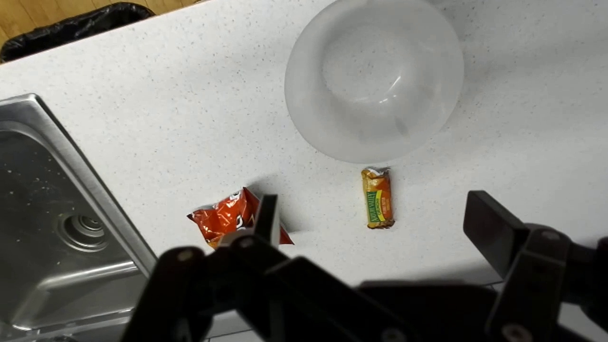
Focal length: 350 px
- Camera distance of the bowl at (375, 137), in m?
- I'd estimate 0.456 meters.
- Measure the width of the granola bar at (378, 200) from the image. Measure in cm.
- Approximately 4.1 centimeters.
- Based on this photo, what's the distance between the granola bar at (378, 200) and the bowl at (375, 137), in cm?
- Approximately 12.8 centimeters.
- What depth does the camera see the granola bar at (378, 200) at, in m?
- Depth: 0.545 meters.
